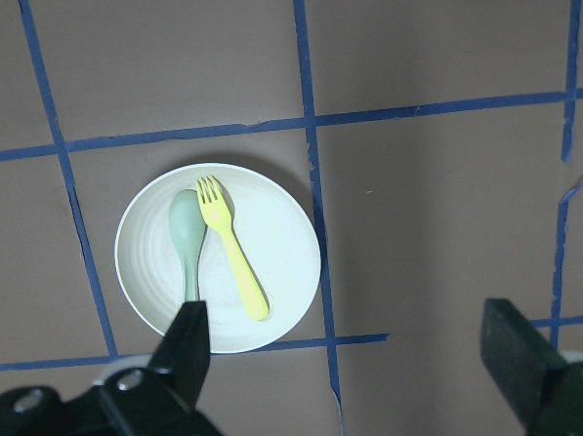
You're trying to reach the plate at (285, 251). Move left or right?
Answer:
left
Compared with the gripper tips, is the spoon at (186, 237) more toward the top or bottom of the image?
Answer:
top
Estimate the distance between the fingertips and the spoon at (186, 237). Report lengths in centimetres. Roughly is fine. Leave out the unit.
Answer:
31
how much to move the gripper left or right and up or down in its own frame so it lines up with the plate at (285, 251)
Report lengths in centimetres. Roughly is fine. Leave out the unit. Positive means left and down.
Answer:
(+4, +7)
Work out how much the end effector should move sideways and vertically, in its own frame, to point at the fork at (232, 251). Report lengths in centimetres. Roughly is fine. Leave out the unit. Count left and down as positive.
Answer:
(+10, +7)
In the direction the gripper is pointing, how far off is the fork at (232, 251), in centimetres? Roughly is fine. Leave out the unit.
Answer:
28
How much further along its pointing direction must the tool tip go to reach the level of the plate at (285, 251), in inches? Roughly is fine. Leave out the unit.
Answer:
12
